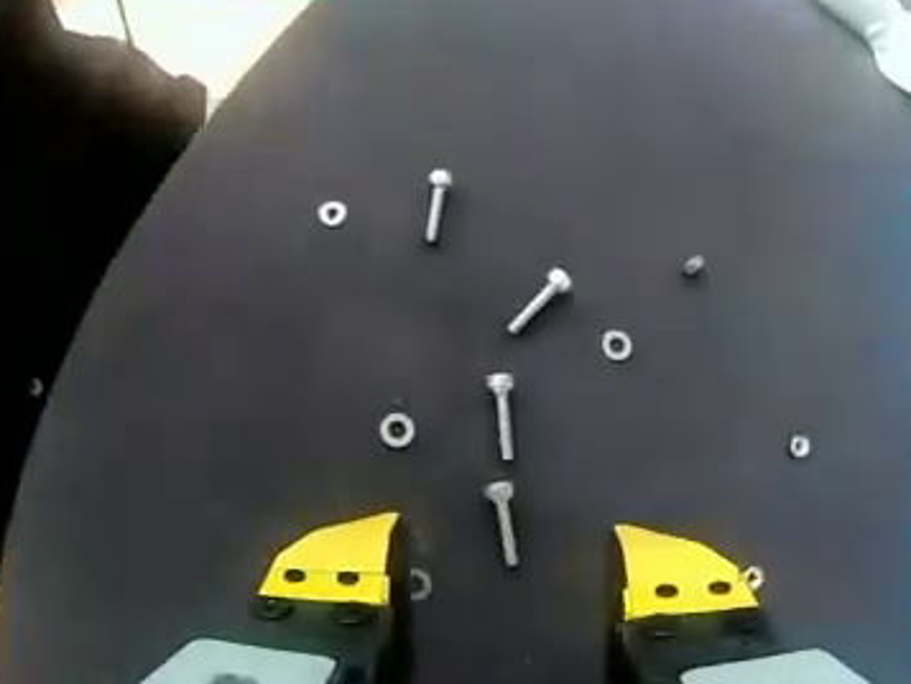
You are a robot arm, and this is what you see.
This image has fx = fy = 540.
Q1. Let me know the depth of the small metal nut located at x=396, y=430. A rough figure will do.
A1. Around 151 millimeters

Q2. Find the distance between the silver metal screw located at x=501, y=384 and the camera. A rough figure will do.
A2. Around 154 millimeters

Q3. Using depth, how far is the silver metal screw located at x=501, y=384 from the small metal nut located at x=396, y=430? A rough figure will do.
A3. Around 34 millimeters

